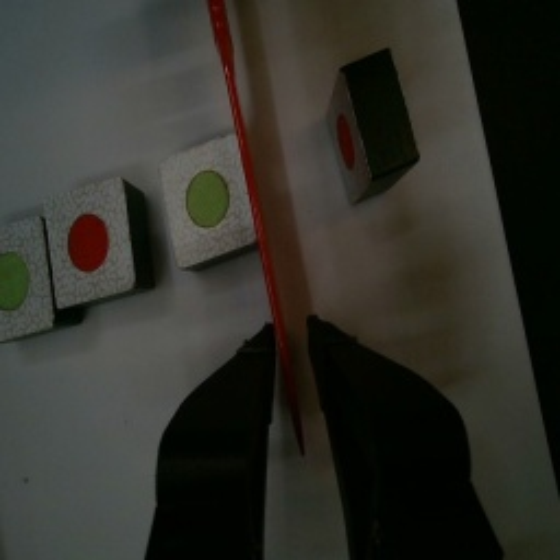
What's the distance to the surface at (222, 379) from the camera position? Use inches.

Looks like 3.8 inches.

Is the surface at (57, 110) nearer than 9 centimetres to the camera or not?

No

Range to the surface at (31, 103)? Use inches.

That's 6.7 inches.

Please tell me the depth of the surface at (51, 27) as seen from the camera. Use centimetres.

17.2 centimetres or so.

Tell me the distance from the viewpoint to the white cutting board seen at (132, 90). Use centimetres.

Approximately 17.1 centimetres.

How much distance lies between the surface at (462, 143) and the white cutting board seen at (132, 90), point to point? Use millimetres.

Looks like 166 millimetres.

